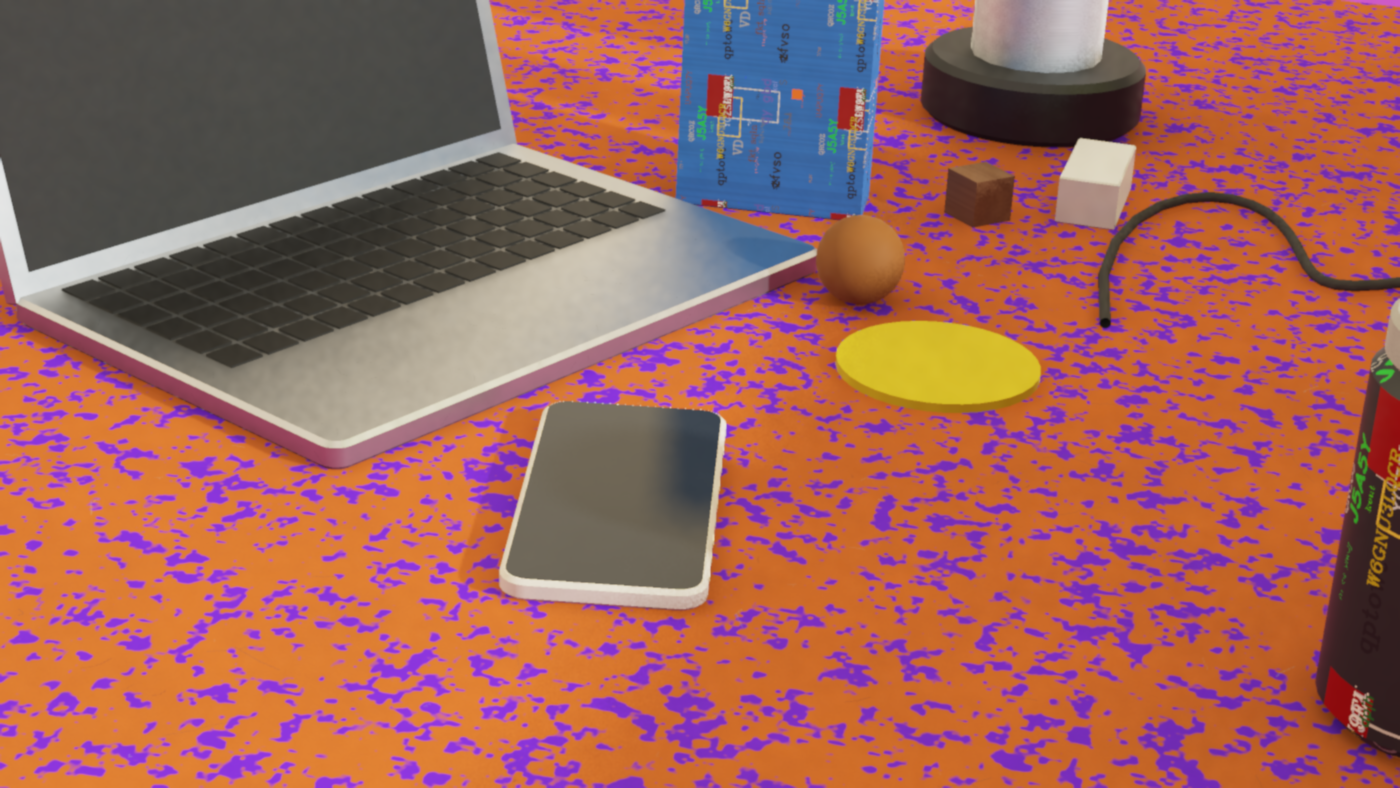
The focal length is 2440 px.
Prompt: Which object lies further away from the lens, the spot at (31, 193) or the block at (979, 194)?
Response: the block at (979, 194)

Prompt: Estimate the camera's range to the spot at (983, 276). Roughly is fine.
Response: 1.13m

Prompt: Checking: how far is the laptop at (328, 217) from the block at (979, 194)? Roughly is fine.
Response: 0.31m

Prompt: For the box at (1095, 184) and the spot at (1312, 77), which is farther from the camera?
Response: the spot at (1312, 77)

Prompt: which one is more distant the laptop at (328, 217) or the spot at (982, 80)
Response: the spot at (982, 80)

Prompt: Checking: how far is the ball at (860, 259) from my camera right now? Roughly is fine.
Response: 1.07m

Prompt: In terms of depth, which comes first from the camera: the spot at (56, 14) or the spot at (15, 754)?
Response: the spot at (15, 754)

